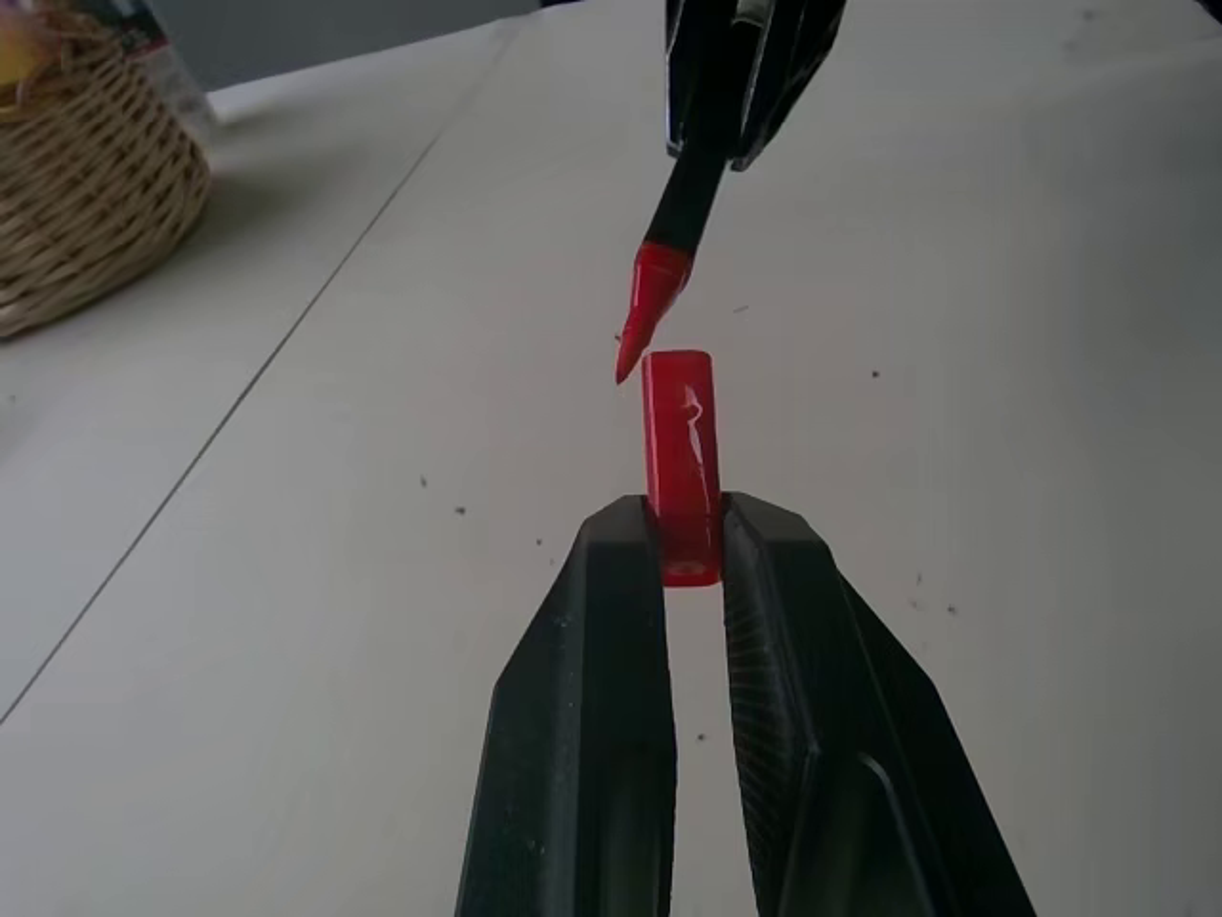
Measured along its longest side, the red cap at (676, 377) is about 3.3 cm.
